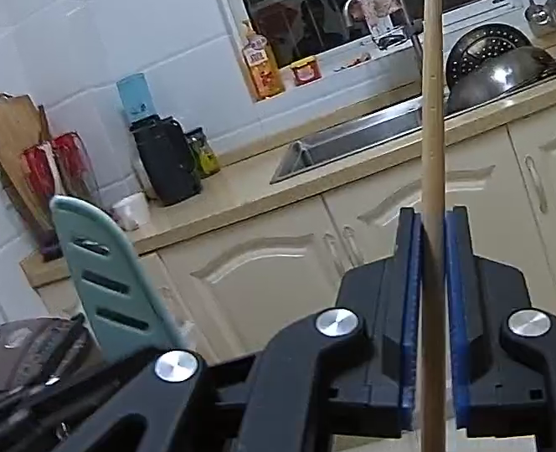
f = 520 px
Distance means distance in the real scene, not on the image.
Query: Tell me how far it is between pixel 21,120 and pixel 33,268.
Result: 0.4m
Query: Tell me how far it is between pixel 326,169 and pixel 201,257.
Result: 0.4m
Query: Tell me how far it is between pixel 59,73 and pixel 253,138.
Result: 0.7m
